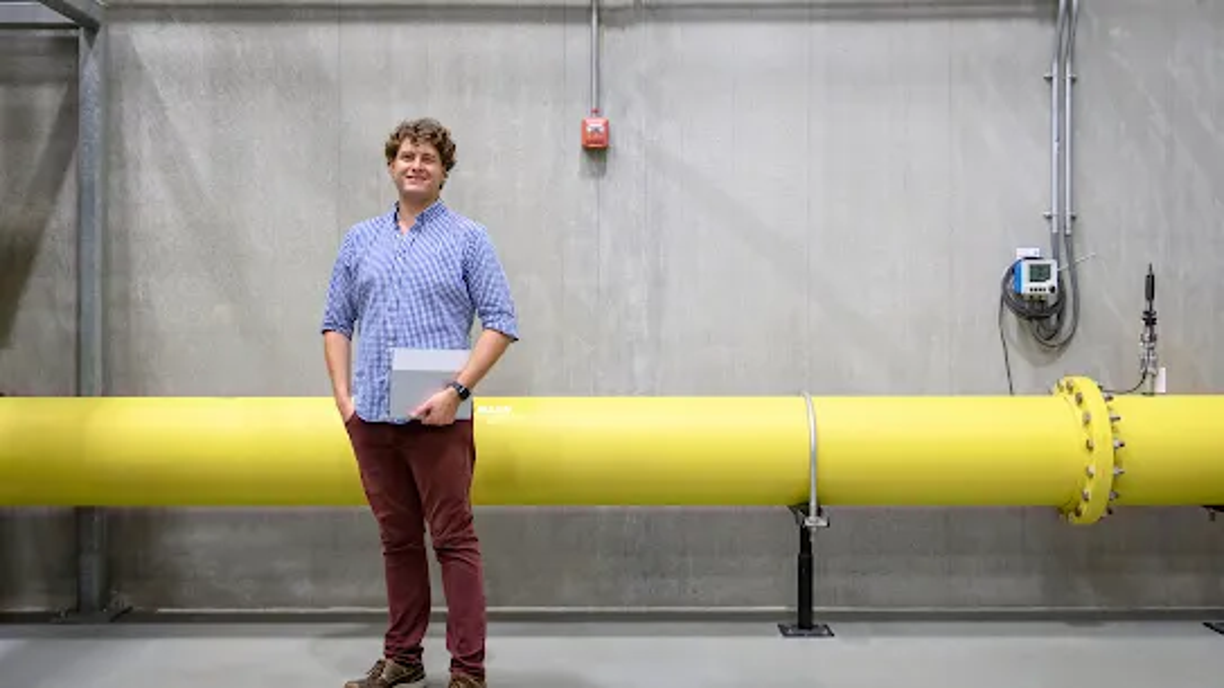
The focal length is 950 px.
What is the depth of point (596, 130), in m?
2.902
